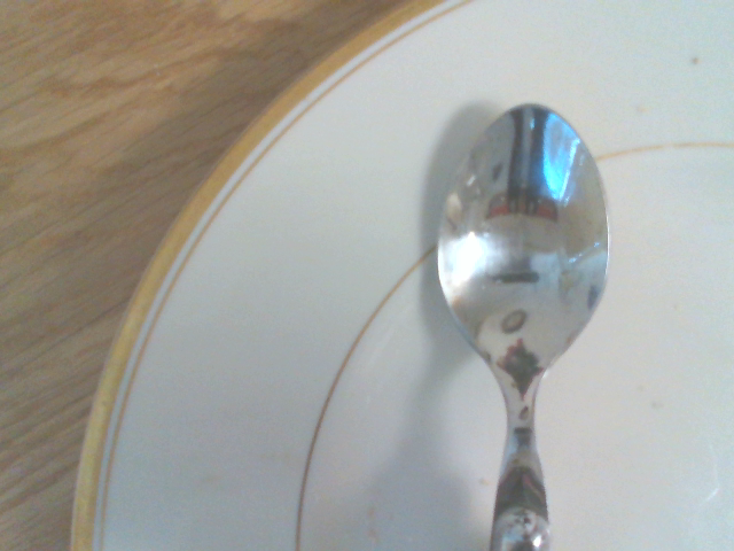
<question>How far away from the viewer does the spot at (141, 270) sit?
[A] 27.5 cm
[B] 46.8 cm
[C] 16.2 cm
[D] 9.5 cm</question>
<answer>C</answer>
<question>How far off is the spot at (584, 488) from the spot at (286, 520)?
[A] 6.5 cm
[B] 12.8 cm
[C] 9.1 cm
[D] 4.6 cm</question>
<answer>A</answer>
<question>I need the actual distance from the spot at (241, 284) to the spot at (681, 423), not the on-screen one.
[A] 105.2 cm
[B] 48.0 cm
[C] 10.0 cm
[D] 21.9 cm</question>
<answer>C</answer>
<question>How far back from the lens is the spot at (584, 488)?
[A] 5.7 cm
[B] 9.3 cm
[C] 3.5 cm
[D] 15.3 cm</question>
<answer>D</answer>
